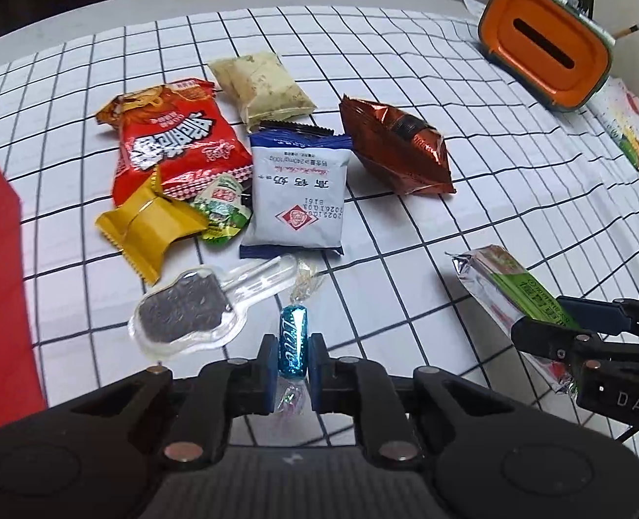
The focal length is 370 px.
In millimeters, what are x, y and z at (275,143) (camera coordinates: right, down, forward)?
(-27, -71, 217)

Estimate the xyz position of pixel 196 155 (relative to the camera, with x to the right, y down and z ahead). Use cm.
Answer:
(-8.2, -7.0, 23.0)

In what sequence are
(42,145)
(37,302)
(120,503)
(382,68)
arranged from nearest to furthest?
(120,503)
(37,302)
(42,145)
(382,68)

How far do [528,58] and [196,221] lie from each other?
49.1 centimetres

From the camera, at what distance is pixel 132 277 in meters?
0.21

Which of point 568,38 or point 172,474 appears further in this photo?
point 568,38

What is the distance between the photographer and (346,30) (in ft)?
1.29

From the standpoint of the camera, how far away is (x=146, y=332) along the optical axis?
192mm

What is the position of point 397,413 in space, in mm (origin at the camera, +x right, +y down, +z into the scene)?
(17, 34, 75)

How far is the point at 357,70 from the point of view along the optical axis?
13.83 inches

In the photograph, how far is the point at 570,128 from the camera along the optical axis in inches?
16.74

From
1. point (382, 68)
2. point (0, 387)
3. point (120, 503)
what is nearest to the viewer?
point (120, 503)

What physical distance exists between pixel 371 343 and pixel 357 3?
48.4 cm

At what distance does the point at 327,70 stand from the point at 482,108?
18.6 centimetres

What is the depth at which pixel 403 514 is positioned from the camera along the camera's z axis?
0.148 ft

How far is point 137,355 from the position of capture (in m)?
0.19

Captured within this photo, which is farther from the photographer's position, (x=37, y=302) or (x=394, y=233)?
(x=394, y=233)

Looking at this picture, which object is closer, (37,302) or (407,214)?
(37,302)

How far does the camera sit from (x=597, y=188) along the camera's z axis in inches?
13.76

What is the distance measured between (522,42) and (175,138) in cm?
47.2

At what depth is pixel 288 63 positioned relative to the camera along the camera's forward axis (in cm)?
33.4

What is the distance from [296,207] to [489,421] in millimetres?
174

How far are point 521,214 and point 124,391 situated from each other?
0.34m
